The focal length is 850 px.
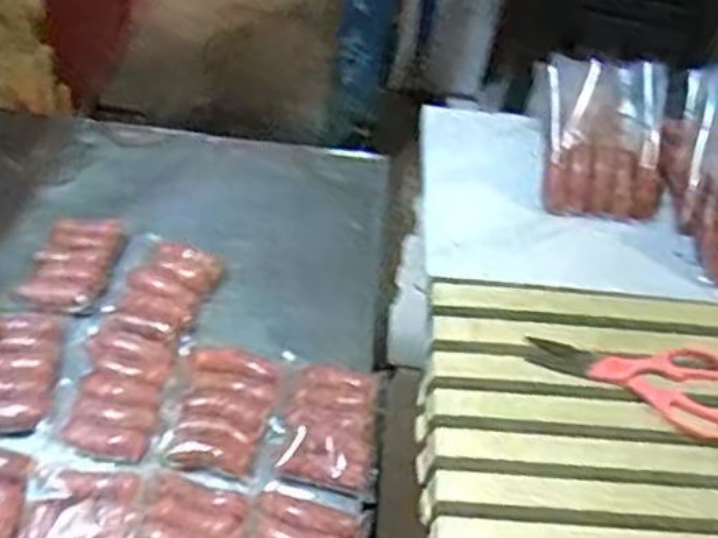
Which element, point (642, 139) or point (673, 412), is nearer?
point (673, 412)

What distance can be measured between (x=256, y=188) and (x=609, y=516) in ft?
1.854

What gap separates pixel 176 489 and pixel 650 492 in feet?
1.365

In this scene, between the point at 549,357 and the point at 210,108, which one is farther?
the point at 210,108

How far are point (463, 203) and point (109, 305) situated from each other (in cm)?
40.1

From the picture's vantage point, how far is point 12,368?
2.620 ft

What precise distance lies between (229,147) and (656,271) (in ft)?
1.771

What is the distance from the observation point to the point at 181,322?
86.3 cm

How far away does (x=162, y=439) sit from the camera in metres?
0.777

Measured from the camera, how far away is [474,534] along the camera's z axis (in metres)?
0.698

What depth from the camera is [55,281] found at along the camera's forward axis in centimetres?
88.2

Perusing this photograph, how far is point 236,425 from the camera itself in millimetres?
795

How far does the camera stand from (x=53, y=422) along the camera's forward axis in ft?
2.547

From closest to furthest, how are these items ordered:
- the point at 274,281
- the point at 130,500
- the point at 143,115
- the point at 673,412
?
1. the point at 130,500
2. the point at 673,412
3. the point at 274,281
4. the point at 143,115

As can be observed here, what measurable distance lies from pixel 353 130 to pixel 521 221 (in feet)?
3.465

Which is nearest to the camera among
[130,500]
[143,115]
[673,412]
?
[130,500]

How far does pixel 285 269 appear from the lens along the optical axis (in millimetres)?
971

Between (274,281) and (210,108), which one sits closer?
(274,281)

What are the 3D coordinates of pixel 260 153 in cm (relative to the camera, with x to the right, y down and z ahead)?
(-12.6, -14.8, 109.5)

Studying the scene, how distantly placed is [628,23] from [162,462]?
1.709 meters

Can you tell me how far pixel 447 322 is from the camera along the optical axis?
0.853 m

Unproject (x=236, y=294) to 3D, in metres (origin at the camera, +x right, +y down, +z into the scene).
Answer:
(-0.137, 0.029, 0.942)

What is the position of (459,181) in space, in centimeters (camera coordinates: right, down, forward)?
(11.4, -9.9, 97.3)
